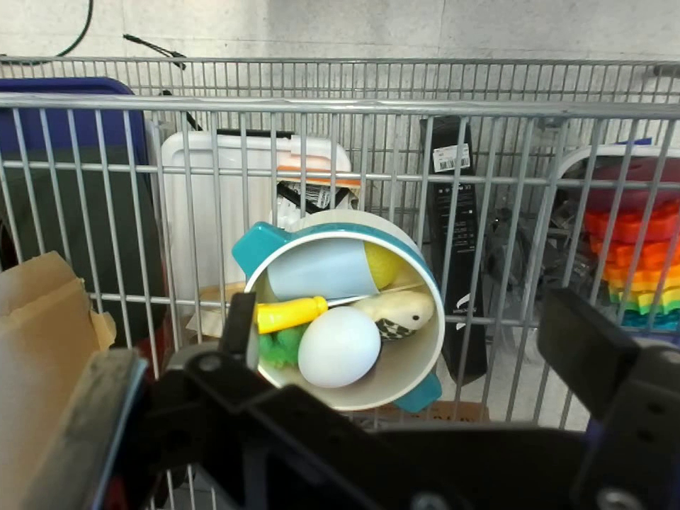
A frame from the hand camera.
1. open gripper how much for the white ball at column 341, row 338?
roughly 2.1 in
